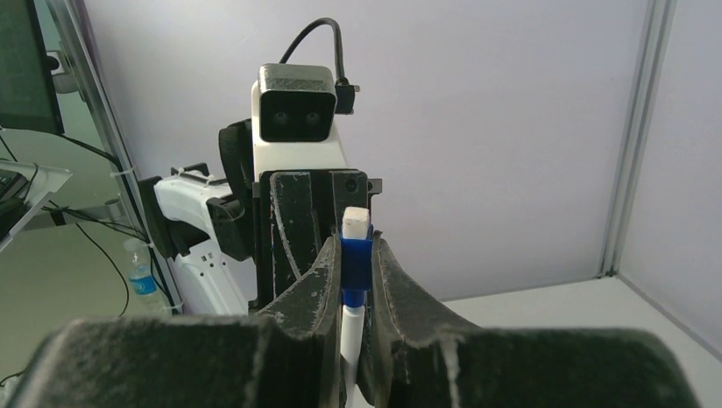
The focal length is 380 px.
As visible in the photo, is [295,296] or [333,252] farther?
[333,252]

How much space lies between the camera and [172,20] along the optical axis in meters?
0.634

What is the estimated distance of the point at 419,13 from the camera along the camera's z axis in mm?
664

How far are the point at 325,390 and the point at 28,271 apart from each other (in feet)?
3.632

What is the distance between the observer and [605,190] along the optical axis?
2.733 feet

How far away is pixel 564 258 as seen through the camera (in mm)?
899

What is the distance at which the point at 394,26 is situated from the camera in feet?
2.197

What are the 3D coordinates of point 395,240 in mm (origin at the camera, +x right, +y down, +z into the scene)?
(77, 81, 845)

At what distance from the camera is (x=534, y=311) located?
0.789 meters

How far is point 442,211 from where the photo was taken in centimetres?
82.6

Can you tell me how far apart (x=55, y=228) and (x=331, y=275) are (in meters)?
0.929

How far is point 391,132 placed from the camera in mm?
748

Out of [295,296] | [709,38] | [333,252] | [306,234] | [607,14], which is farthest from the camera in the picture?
[607,14]

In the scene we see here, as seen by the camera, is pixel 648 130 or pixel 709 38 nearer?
pixel 709 38

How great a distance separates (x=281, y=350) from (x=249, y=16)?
0.718 meters

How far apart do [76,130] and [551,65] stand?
888 millimetres

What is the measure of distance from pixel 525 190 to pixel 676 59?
348 millimetres

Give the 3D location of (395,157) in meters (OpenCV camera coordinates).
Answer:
(0.070, -0.095, 0.769)

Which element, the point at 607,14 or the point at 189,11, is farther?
the point at 607,14

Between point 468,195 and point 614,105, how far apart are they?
34.2 cm

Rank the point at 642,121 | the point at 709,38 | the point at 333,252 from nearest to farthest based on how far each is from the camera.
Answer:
1. the point at 333,252
2. the point at 709,38
3. the point at 642,121

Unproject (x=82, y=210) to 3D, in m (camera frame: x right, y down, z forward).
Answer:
(-0.541, 0.013, 0.729)

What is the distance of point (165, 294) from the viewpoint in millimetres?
822
